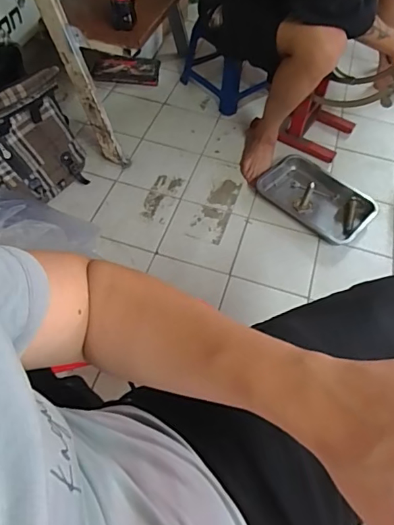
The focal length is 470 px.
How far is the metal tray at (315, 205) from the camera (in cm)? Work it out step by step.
Edge pixels: (267, 170), (364, 229)
True size ≈ 33.1 cm
Size in the image = √((364 − 267)² + (229 − 170)²) = 114 px
Distance from the camera = focal length × true size ÷ size in the image = 470 × 33.1 ÷ 114 = 136.5 cm
